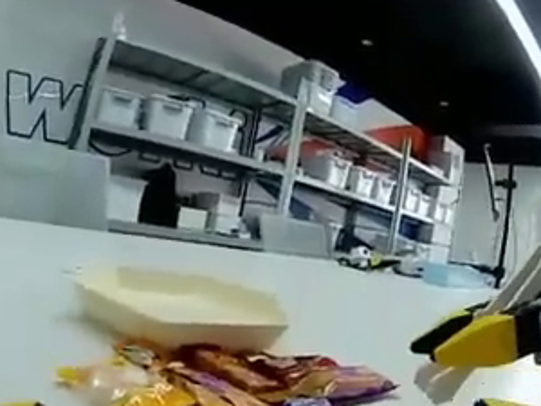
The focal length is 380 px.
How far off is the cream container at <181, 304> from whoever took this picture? Approximately 0.411 metres.
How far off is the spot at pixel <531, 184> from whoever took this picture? Approximately 4.673 metres.
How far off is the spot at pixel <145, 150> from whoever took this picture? Approximately 2.708 metres.
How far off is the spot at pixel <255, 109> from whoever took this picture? Approximately 3.316 metres.
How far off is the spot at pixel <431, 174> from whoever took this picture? Approximately 4.339 metres.
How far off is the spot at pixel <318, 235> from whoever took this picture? Approximately 1.801 metres.
